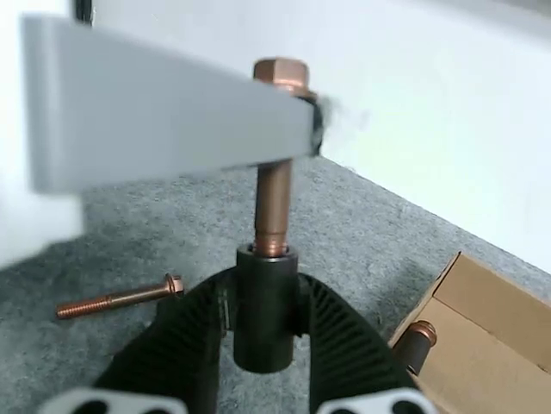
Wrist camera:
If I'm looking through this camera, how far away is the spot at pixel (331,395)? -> roughly 0.079 meters
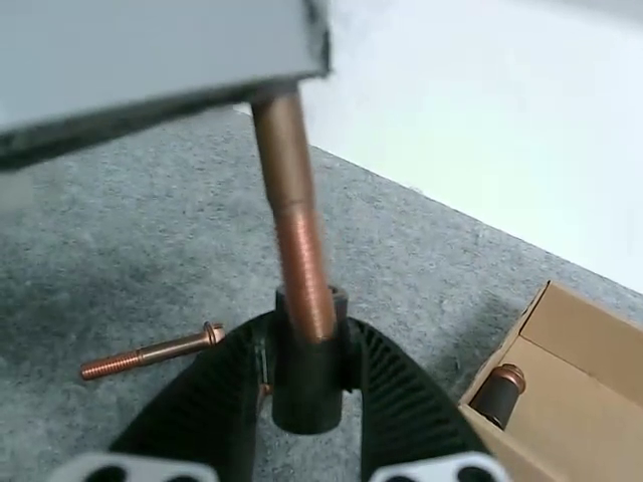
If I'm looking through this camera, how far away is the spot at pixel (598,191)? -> roughly 0.407 meters
